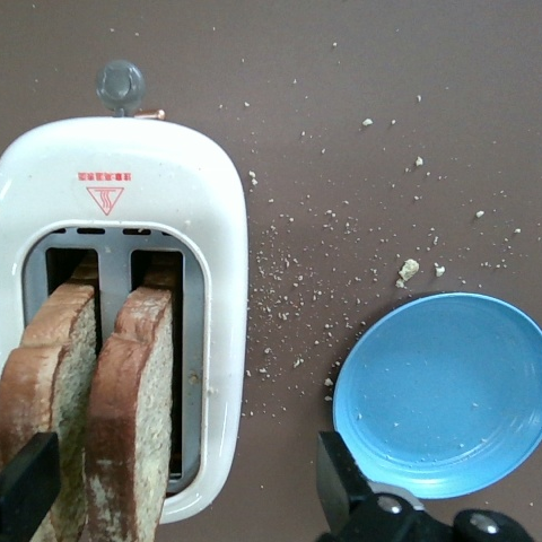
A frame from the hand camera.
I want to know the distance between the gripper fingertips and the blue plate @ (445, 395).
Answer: It measures 12.8 in.
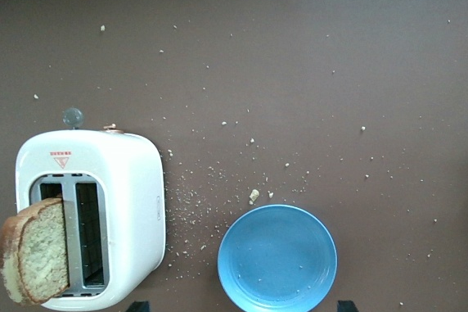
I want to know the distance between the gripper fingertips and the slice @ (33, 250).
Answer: It measures 11.2 in.
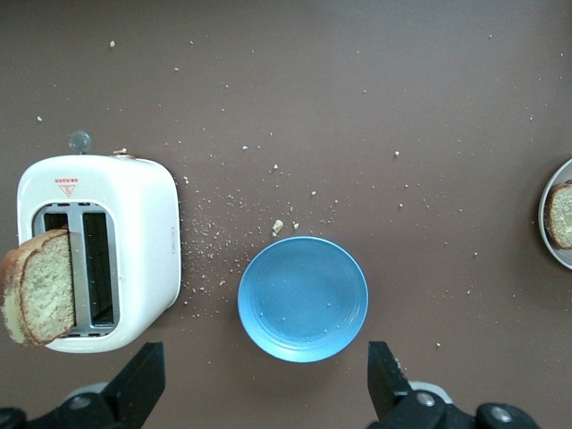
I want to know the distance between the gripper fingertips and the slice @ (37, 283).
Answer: It measures 11.1 in.
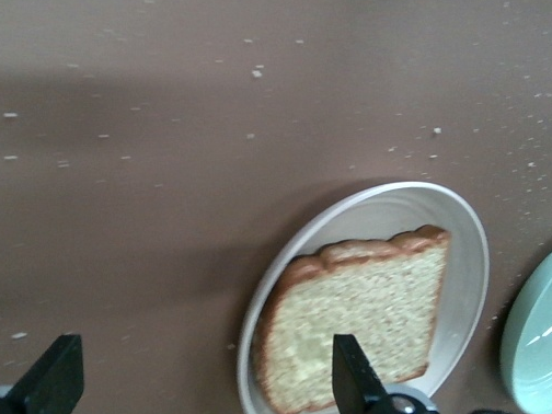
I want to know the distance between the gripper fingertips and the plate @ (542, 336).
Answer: It measures 16.7 in.
